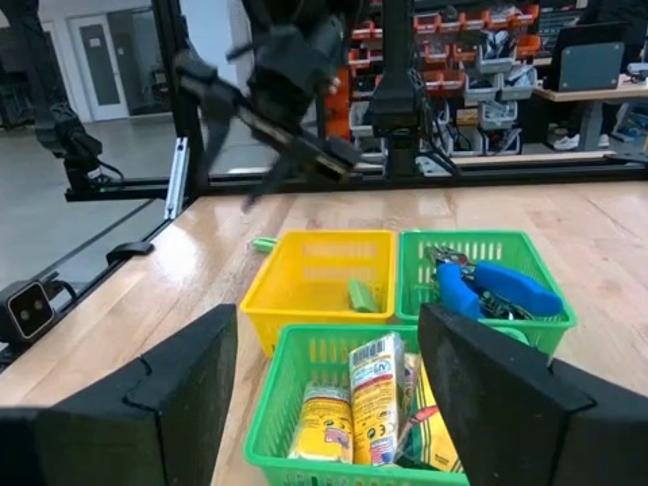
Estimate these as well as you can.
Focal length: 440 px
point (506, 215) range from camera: 61.2 cm
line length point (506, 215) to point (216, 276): 39.2 cm
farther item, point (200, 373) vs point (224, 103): point (224, 103)
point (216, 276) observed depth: 50.4 cm
